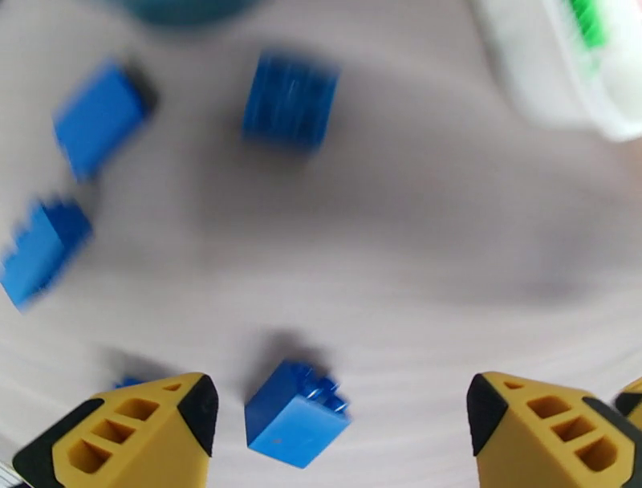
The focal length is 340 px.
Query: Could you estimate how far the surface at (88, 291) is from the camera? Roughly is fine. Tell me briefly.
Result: 122 mm, roughly.
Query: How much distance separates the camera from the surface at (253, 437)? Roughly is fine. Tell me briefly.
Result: 121 mm.
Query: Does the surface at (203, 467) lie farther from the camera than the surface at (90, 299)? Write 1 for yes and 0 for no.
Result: 0
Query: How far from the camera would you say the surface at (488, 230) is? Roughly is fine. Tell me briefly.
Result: I'd estimate 170 mm.
